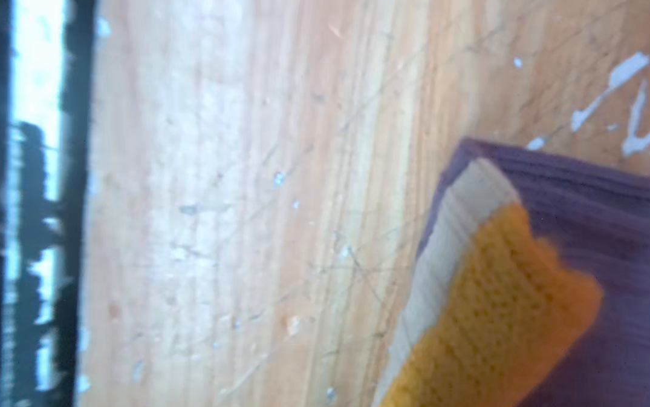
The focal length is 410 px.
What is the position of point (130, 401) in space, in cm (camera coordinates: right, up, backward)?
(-4.4, -4.3, -10.2)

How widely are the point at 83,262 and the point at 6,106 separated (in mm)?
33

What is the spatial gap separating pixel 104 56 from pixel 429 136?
0.222 feet

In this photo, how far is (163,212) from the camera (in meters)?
0.097

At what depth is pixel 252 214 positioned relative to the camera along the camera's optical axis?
9.5cm

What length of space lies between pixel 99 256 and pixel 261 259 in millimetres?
34

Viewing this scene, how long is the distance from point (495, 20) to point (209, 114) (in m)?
0.064

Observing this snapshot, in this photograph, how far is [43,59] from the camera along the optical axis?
98 mm

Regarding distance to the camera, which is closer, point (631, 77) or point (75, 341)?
point (631, 77)

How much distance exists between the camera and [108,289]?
10.0 centimetres

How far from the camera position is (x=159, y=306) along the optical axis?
0.325ft

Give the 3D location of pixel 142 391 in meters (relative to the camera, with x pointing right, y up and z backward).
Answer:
(-0.041, -0.041, -0.102)

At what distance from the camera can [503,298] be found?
0.203ft

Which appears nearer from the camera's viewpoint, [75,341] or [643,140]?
[643,140]

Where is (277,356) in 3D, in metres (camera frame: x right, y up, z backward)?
(-0.010, -0.034, -0.099)

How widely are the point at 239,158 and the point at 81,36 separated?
0.039 meters

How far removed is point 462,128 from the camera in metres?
0.089

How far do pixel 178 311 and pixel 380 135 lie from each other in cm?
5.9

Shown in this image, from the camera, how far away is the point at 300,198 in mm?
94

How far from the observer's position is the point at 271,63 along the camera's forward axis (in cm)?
9.1
